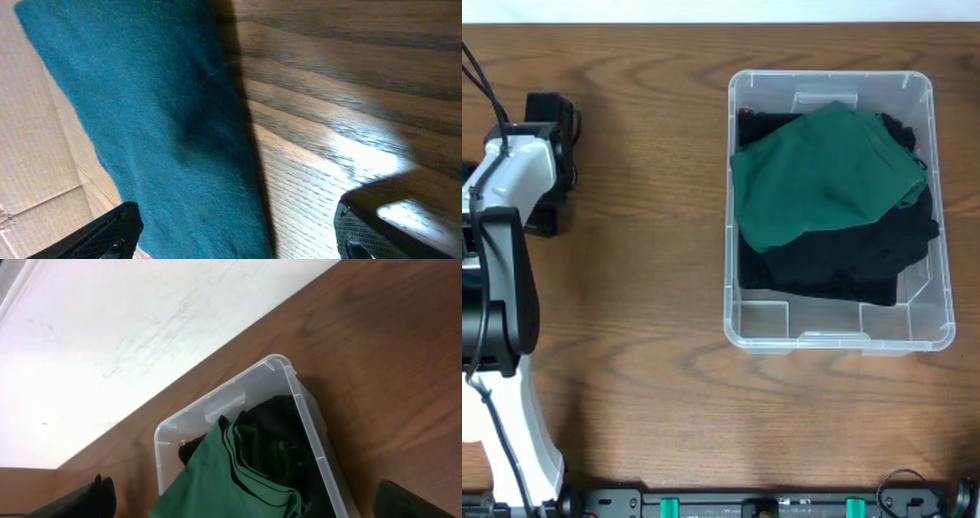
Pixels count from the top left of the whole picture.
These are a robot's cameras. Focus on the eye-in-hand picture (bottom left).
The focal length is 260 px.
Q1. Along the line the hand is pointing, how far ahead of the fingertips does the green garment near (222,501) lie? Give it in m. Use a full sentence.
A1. The gripper's remaining advance to be level with the green garment near (222,501) is 0.189 meters.

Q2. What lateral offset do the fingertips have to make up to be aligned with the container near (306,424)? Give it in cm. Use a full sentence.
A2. Taken left-right from the claw, the container near (306,424) is located 7.4 centimeters right.

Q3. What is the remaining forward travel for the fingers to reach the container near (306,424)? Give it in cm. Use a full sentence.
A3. The forward distance from the fingertips along the gripper's axis to the container near (306,424) is 20.4 centimeters.

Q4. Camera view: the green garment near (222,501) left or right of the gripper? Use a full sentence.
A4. Relative to the end effector, the green garment near (222,501) falls on the left.

